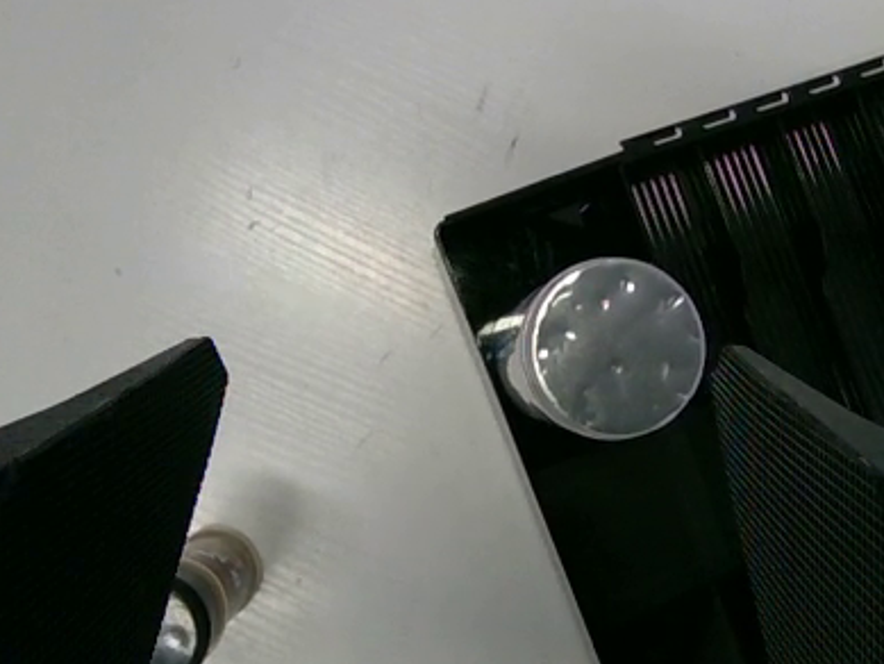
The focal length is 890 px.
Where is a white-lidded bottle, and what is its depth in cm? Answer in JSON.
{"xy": [616, 351], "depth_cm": 28.1}
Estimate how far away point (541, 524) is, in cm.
41.9
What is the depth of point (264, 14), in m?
0.441
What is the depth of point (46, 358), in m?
0.410
